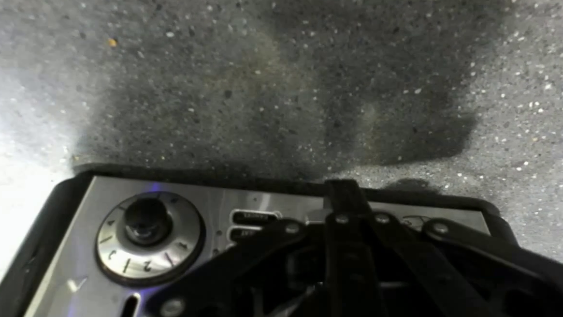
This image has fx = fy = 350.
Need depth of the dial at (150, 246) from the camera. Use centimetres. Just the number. 15.9
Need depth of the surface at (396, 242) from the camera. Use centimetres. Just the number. 11.0
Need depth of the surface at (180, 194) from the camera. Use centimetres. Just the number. 18.9
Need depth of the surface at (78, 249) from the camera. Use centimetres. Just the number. 16.3
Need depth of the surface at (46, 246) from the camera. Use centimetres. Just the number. 16.6
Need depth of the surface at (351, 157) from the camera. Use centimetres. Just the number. 19.6
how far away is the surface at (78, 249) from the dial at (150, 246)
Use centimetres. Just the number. 3.6
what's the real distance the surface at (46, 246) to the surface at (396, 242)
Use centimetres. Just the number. 15.8
